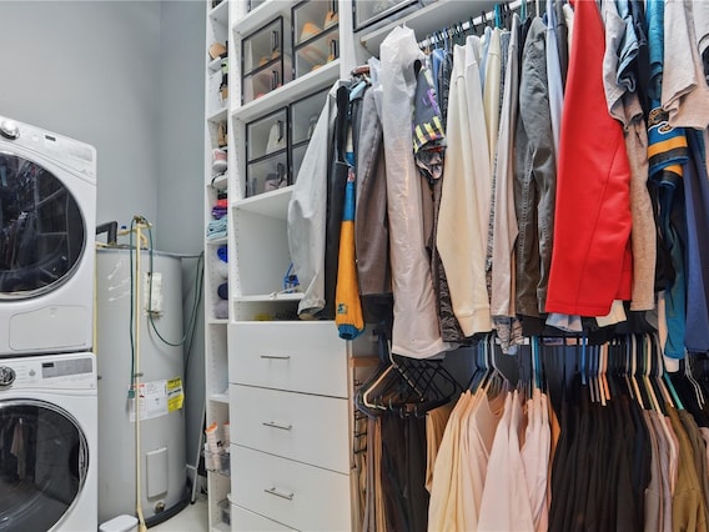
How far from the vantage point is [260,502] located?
1.34 m

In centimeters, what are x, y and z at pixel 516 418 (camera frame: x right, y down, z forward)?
(38, 36, 91)

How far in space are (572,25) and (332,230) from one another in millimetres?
682

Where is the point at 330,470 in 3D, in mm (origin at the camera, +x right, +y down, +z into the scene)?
(-73, 612, 1164)

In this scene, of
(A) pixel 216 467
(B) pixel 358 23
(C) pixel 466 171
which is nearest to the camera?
(C) pixel 466 171

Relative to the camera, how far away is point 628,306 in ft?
2.49

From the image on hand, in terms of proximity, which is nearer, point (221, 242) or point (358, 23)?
point (358, 23)

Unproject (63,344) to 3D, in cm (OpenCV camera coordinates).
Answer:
(-105, 28, 141)

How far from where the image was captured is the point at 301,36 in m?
1.52

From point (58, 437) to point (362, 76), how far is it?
5.28 ft

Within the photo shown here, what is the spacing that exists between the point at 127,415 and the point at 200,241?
97cm

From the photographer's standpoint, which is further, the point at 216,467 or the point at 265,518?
the point at 216,467

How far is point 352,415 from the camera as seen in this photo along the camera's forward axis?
3.76ft

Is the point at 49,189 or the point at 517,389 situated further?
the point at 49,189

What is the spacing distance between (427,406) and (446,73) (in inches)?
35.6

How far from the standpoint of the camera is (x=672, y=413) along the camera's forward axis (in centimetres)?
81

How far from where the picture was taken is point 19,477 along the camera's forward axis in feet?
4.28

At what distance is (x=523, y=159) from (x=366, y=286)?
449 millimetres

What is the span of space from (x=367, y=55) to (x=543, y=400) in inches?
48.0

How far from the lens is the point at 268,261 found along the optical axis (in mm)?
1735

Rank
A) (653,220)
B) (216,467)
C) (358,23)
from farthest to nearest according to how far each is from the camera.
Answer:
(216,467) → (358,23) → (653,220)

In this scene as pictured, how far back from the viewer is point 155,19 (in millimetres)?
2530

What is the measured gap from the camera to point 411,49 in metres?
0.98
